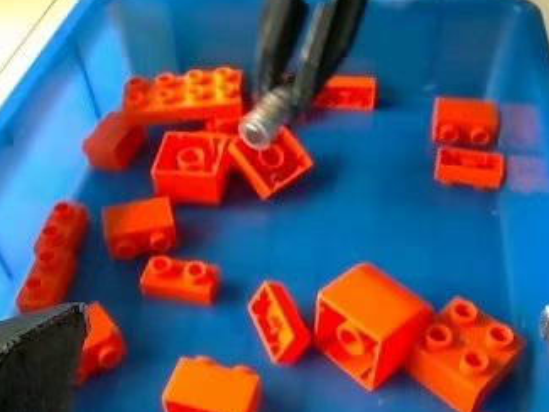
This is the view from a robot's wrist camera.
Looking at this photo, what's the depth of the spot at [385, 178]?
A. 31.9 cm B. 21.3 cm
A. 31.9 cm
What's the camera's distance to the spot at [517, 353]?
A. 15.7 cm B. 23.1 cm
B. 23.1 cm
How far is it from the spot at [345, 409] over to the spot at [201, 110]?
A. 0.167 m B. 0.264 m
A. 0.167 m
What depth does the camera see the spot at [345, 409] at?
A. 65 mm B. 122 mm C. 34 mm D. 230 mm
D. 230 mm
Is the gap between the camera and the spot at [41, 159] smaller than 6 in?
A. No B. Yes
A. No
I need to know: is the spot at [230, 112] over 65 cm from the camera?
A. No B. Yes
A. No
